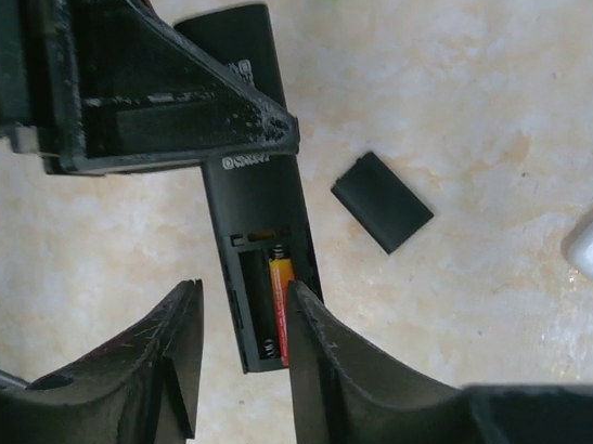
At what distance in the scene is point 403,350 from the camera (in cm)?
33.0

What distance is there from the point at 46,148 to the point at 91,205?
26.3 centimetres

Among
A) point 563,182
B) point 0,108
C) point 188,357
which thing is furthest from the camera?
point 563,182

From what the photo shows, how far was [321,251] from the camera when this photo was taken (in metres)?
0.344

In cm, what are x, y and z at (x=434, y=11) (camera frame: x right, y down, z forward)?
(8.9, -13.8, 31.4)

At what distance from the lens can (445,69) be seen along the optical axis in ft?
1.031

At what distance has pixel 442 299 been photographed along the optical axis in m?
0.321

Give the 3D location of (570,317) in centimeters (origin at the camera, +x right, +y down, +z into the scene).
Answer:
(16.7, 5.9, 30.1)

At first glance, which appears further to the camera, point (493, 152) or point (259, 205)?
point (493, 152)

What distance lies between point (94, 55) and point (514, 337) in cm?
29.0

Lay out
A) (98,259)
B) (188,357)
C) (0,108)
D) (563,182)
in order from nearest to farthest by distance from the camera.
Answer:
(188,357) < (0,108) < (563,182) < (98,259)

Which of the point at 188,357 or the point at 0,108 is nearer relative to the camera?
the point at 188,357

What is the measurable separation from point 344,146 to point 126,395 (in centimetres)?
28.9

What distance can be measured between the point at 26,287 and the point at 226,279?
33.1cm

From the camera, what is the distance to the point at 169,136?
174mm

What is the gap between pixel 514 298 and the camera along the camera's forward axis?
12.18 inches

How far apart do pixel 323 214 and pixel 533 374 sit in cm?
16.9

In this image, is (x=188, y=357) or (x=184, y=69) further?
(x=184, y=69)

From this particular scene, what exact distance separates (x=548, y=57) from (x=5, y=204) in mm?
462

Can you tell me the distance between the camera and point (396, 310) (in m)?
0.331

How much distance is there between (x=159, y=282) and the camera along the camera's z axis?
385mm

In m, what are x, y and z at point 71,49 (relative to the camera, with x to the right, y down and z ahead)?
(-0.080, -0.061, 0.159)

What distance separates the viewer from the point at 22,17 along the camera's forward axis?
154 mm
